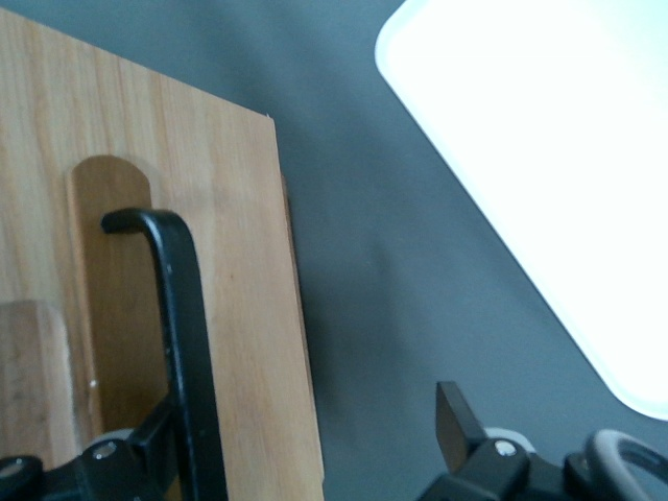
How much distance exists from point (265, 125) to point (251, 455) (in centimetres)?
17.7

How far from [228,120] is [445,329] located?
250 millimetres

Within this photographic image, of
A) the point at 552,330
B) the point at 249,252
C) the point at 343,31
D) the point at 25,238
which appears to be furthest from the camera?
the point at 343,31

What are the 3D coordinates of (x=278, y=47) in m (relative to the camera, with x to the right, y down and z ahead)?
(-0.064, -0.217, 0.425)

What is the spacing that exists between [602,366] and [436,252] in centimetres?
15.1

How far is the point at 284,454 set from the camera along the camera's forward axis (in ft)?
0.654

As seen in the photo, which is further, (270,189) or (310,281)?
(310,281)

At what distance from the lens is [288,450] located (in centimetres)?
20.2

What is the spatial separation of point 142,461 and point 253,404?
8.9 centimetres

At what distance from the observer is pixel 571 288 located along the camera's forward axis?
0.303m

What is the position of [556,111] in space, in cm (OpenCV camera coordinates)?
(16.5, -10.6, 30.1)

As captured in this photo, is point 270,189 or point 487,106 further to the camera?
point 487,106

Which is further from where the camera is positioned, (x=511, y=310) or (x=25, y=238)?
(x=511, y=310)

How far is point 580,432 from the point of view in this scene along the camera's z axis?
1.003 ft

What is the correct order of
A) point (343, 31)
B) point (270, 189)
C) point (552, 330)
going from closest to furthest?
point (270, 189), point (552, 330), point (343, 31)

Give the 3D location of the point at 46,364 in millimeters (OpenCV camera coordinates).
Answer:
(-98, 38, 133)

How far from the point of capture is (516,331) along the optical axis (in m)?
0.325

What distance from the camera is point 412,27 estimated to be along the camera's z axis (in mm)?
351

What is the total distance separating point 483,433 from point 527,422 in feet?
0.863

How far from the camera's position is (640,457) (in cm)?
10.0

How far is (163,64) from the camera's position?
517 millimetres

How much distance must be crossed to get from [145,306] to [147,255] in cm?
2.0

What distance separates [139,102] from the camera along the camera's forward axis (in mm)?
172
